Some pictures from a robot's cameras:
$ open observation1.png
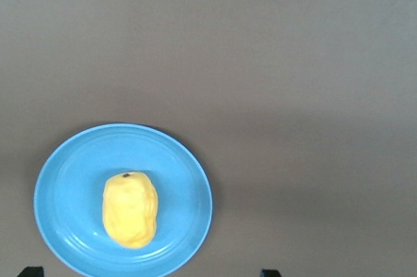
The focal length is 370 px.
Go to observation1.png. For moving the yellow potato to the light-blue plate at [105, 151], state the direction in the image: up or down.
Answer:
up
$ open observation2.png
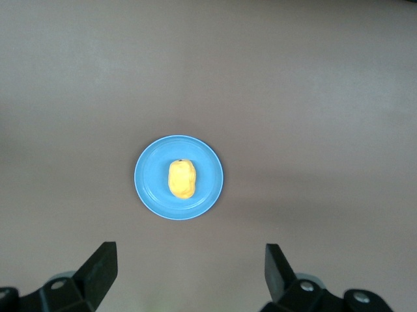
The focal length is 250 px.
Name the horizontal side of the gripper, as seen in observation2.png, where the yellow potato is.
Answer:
left
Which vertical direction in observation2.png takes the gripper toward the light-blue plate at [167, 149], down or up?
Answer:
up
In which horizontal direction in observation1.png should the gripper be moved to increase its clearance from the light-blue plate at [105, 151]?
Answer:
right
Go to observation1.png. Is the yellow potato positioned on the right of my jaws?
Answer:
nope
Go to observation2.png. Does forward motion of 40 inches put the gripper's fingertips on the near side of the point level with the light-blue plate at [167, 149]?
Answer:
nope
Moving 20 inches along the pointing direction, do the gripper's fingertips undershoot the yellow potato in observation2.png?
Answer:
nope
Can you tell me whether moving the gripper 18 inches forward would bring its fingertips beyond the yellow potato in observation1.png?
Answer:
yep
